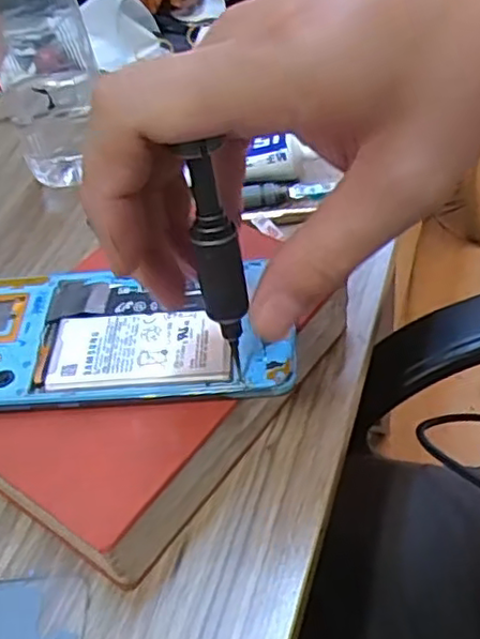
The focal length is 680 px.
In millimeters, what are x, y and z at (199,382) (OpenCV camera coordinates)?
(-16, 25, 271)

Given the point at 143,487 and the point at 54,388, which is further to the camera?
the point at 54,388

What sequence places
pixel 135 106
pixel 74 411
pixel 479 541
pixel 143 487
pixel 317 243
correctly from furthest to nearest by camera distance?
pixel 479 541
pixel 74 411
pixel 143 487
pixel 317 243
pixel 135 106

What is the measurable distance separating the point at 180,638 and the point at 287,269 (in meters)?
0.144

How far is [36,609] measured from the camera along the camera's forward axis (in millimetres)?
267

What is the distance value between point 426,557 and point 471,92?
11.76 inches

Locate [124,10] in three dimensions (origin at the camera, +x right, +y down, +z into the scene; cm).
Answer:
(-8.8, -23.8, 53.5)

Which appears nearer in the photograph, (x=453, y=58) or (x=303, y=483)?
(x=453, y=58)

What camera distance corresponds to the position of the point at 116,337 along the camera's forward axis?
291 mm

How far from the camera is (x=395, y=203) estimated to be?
0.198 meters

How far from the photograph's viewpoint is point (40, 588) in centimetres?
27.2

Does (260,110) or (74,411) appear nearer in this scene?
(260,110)

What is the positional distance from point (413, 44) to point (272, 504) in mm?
186

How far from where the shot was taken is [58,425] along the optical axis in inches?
10.94

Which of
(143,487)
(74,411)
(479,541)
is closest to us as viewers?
(143,487)

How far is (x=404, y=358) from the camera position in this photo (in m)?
0.461

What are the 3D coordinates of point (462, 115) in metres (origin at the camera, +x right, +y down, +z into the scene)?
(0.064, -0.059, 0.193)

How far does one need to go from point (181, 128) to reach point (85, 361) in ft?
0.432

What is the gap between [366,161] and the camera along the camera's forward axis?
7.78 inches

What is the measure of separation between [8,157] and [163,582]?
31.7 centimetres

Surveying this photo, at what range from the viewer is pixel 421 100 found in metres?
0.187

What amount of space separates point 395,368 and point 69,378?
0.250 m

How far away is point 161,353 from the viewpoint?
283 millimetres
